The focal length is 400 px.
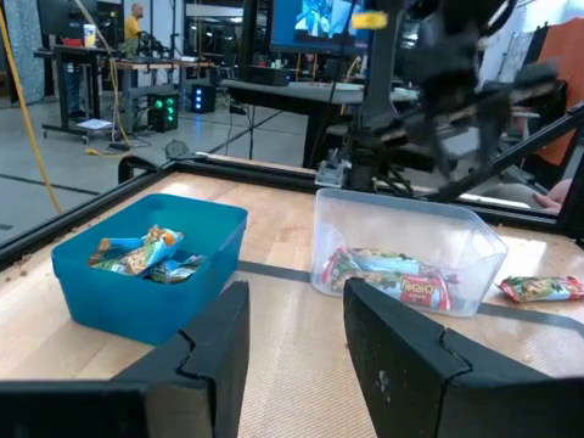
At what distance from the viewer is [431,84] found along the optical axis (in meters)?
0.417

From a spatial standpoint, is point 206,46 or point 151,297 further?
point 206,46

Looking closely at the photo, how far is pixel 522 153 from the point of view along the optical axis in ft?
2.275

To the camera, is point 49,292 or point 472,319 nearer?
point 49,292

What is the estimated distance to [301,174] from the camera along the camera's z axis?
80.5 centimetres

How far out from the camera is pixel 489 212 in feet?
2.373

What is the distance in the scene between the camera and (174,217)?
1.507 ft

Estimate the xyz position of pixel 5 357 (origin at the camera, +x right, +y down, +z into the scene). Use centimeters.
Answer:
(-22.0, 10.6, 28.0)

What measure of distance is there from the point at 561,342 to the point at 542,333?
1.7cm

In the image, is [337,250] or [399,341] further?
[337,250]

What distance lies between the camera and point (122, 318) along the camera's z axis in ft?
1.022

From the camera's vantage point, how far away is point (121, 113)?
3976 mm

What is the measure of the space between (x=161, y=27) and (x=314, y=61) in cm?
352.1

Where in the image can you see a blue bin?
(151, 280)

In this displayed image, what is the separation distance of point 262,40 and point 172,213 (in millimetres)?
904

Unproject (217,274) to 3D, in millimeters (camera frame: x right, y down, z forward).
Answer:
(-73, 54, 377)

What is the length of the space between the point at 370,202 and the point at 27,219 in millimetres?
2395

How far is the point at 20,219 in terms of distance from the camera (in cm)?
220.9
